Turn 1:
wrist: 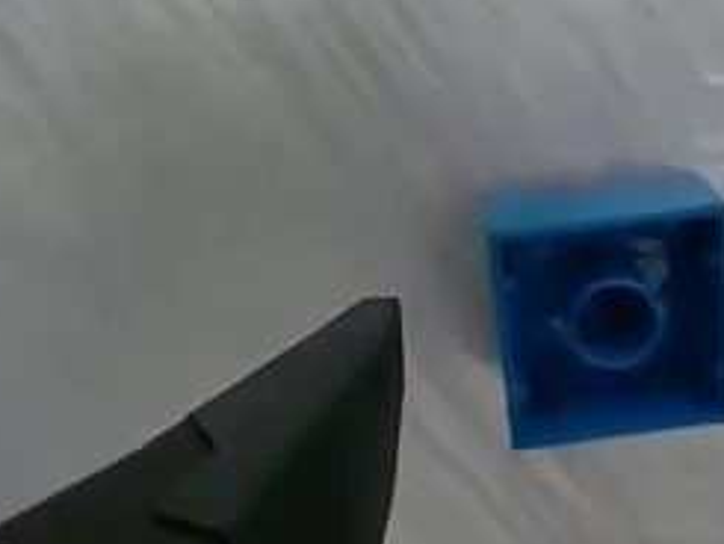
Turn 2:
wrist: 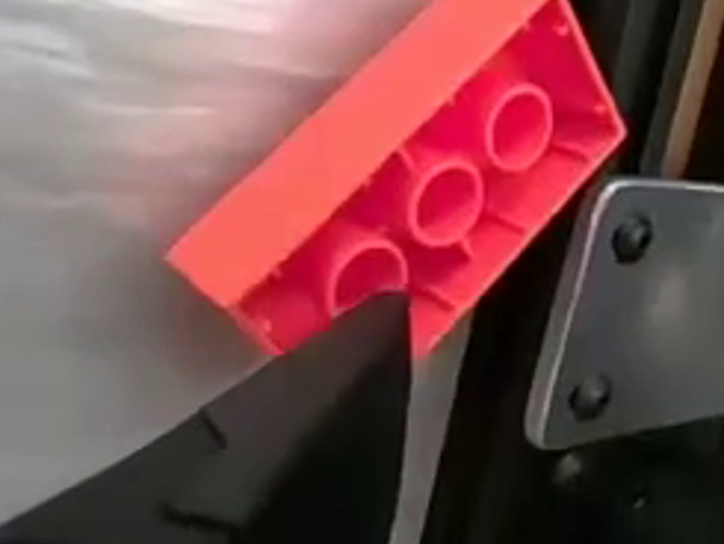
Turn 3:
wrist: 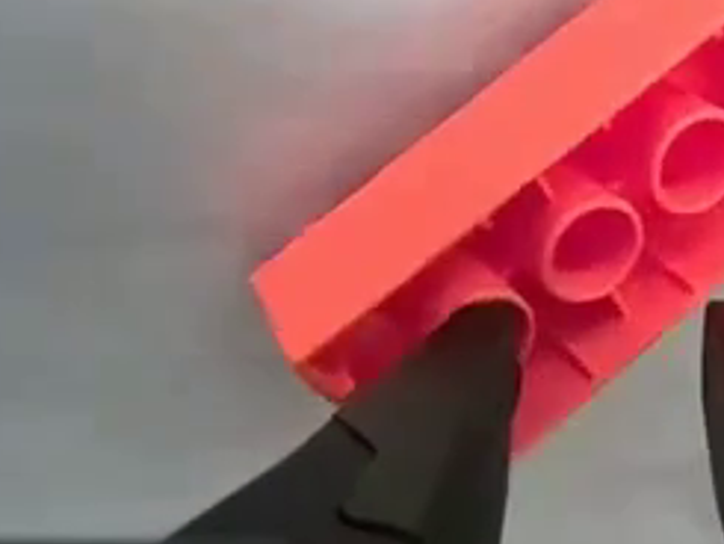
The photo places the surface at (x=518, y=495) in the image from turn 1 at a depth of 162 mm.
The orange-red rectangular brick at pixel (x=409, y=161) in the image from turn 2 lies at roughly 139 mm from the camera.
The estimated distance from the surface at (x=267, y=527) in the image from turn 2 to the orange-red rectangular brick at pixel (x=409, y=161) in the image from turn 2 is 82 mm.
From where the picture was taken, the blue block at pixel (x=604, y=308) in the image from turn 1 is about 131 mm away.
